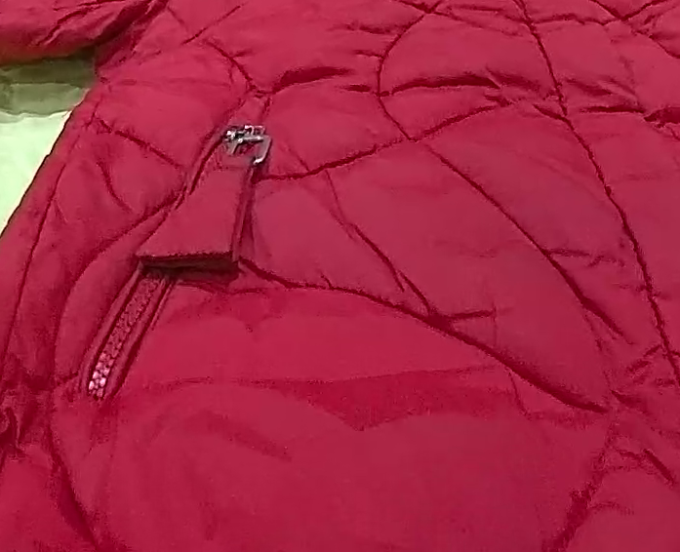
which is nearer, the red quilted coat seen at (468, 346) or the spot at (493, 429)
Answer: the spot at (493, 429)
